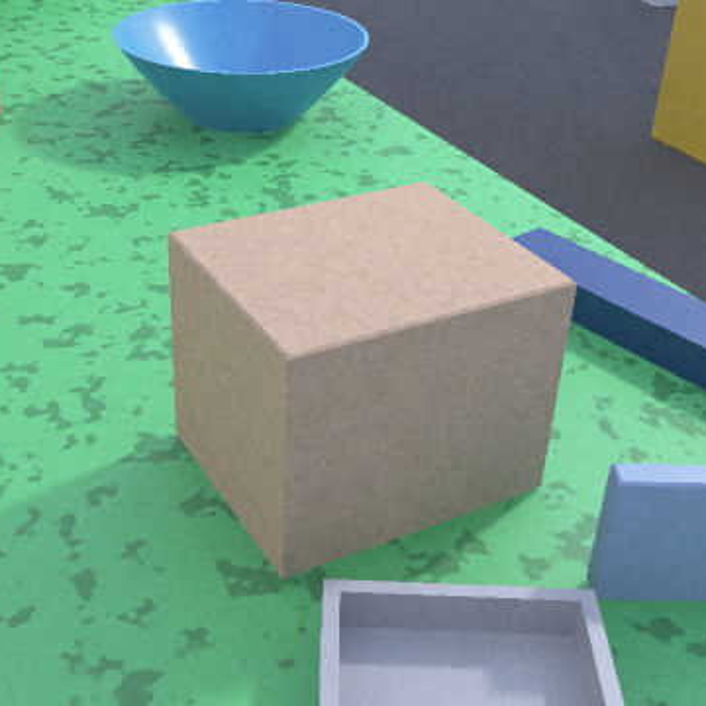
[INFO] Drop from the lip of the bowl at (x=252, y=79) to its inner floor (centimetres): 3.7
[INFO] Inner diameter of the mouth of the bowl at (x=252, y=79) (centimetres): 12.1
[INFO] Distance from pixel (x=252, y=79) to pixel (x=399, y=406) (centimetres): 26.9
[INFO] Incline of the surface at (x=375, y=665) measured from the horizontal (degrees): 0
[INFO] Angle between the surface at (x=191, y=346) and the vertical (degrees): 0
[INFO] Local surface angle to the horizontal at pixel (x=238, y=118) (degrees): 48
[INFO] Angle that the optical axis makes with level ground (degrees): 32
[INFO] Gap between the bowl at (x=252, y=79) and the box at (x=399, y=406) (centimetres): 18.6
